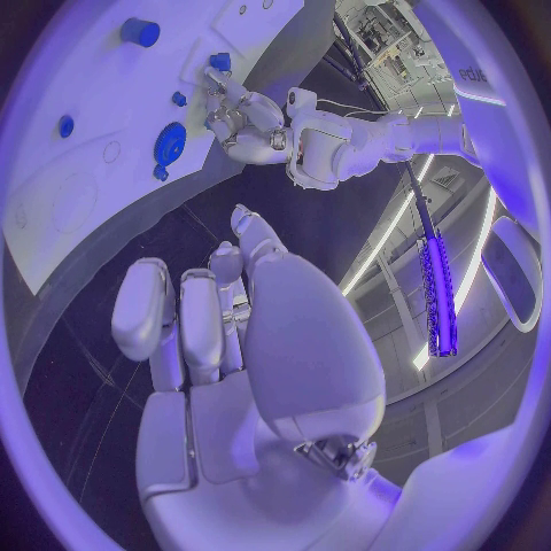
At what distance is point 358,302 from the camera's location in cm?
273.6

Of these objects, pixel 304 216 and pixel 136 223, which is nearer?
pixel 136 223

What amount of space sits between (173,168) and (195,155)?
0.220ft

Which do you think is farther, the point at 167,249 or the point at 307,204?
the point at 307,204

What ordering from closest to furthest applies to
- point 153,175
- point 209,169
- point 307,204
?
1. point 153,175
2. point 209,169
3. point 307,204

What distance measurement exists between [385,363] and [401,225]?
83.24 inches

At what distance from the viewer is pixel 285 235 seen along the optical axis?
1.135m

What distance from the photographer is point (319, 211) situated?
43.84 inches

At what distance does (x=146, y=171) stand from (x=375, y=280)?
3.245m

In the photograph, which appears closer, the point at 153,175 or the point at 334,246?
the point at 153,175

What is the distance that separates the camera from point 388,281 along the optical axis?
2043 mm

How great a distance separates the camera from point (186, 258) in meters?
0.787

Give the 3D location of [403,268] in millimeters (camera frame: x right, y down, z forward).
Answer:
(2387, -99, 2163)

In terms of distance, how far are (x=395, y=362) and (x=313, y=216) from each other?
2368 millimetres

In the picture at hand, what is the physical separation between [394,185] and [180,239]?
5.858ft

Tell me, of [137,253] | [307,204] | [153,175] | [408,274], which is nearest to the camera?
[153,175]

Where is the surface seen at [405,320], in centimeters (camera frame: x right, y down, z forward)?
(189.1, 51.3, 163.0)

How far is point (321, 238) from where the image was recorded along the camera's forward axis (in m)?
1.178

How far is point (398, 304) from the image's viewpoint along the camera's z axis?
5.870 ft

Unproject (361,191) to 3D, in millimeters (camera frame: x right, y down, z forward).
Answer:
(757, -561, 1089)

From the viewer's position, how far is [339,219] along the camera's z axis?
114.3 cm

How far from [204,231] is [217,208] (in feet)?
0.522

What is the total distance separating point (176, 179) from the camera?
28.3cm
